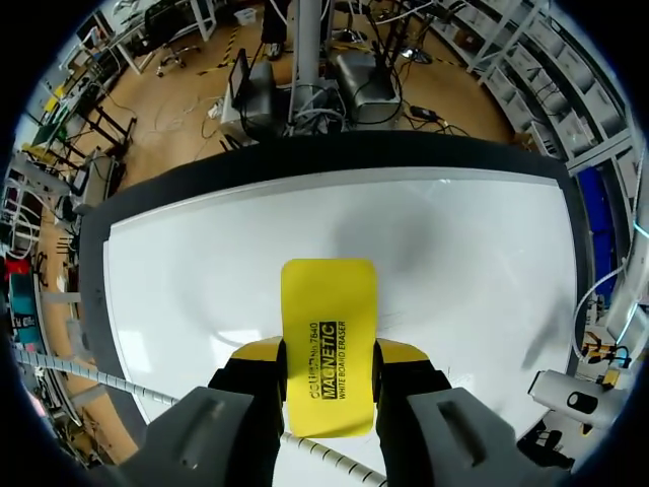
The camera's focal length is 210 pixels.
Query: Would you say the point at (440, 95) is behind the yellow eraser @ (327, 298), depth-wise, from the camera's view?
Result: yes
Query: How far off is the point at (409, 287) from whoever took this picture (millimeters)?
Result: 204 mm
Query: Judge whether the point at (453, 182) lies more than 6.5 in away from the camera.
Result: yes
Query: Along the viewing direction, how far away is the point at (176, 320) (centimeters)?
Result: 18.4 cm
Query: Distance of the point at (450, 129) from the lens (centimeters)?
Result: 112.7 cm
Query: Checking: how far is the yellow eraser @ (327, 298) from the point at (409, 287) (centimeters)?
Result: 13.4 cm
